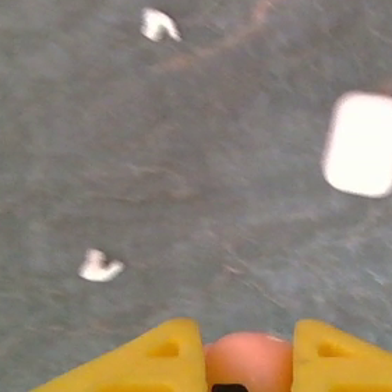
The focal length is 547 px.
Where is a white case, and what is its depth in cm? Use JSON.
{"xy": [364, 144], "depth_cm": 31.7}
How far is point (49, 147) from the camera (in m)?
0.47
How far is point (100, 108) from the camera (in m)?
0.45
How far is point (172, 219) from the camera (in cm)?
39.6
